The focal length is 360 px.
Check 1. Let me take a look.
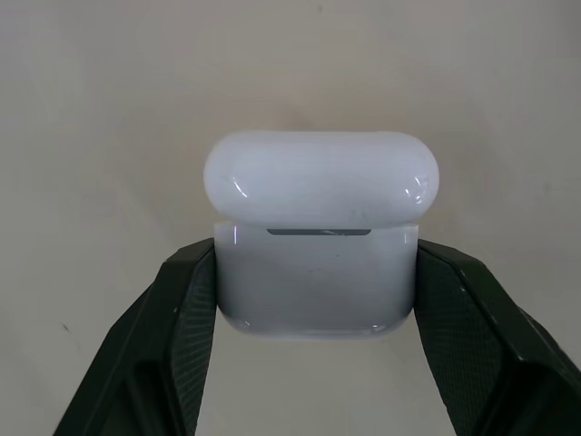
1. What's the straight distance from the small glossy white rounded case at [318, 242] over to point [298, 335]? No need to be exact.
Approx. 1 inch
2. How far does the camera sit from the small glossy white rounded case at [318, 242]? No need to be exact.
Approx. 3 inches
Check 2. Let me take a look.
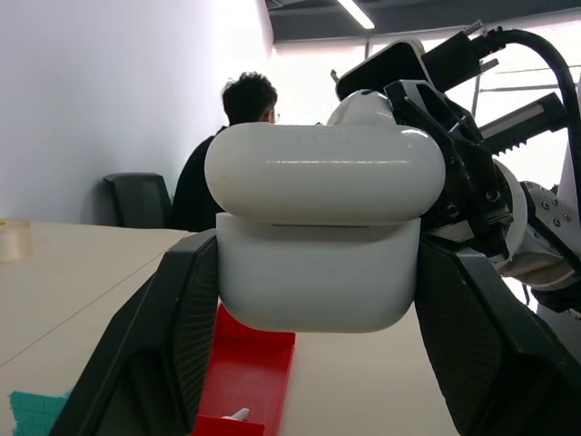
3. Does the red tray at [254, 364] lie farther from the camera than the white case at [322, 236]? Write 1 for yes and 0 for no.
1
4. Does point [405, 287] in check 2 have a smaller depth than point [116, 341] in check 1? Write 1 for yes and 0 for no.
0
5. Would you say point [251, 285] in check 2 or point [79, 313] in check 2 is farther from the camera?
Point [79, 313] in check 2
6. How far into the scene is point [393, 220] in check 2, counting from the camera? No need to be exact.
Approx. 3 inches
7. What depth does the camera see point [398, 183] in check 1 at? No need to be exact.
Approx. 3 inches
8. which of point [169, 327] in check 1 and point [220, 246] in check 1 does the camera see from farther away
Point [220, 246] in check 1
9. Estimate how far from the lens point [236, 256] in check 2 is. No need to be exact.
Approx. 3 inches
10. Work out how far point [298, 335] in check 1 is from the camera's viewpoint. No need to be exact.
Approx. 3 inches
